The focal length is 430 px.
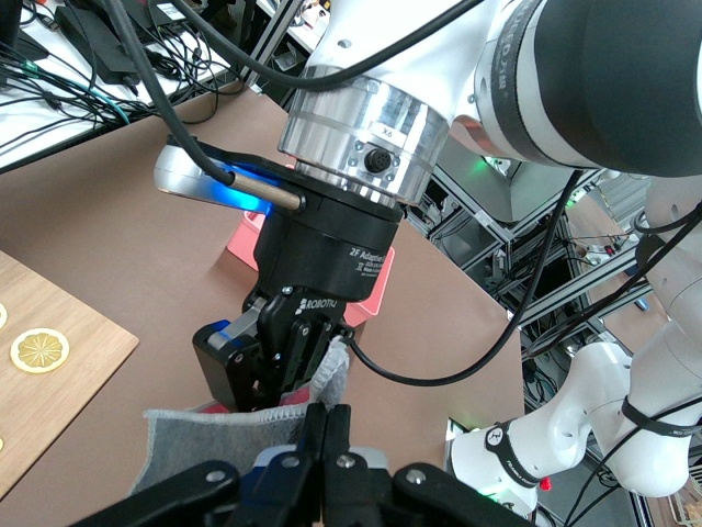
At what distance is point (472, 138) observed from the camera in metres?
0.289

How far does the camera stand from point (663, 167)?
0.640 feet

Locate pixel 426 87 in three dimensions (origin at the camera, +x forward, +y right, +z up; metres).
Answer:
(0.230, 0.039, 0.098)

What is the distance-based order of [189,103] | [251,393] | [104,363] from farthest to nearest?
[189,103] → [104,363] → [251,393]

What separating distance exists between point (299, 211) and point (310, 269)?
0.114 feet

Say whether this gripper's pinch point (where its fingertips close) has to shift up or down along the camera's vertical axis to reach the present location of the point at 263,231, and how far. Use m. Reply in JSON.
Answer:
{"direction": "up", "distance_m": 0.085}

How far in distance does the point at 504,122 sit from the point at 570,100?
0.052m

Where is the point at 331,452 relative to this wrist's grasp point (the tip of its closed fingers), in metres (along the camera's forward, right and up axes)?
(-0.040, 0.004, 0.008)

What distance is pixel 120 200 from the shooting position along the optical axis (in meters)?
0.763

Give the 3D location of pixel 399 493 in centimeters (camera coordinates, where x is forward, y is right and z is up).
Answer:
(10.6, 1.1, -5.7)

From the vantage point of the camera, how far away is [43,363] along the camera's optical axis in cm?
53.9

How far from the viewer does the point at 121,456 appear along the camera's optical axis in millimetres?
542

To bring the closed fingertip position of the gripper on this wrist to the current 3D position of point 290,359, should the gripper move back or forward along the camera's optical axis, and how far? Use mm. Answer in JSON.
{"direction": "forward", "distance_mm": 94}

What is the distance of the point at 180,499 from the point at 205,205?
33.95 inches

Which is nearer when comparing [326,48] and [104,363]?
[326,48]

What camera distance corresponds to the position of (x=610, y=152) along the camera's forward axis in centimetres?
19.9

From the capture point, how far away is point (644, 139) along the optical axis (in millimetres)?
185

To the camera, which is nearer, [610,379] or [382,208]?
[382,208]

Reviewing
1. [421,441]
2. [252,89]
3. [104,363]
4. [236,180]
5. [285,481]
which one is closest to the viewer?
[285,481]

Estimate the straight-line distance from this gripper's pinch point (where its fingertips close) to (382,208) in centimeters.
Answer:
13.2

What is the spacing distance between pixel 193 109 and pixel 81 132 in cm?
31.1

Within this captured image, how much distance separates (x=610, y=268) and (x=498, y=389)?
0.611m

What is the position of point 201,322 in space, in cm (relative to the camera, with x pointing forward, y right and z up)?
(72.9, -26.3, -9.3)

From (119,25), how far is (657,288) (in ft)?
1.722

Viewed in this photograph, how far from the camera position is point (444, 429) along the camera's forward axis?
973 mm

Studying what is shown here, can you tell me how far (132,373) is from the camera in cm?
60.8

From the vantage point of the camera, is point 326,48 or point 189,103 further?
point 189,103
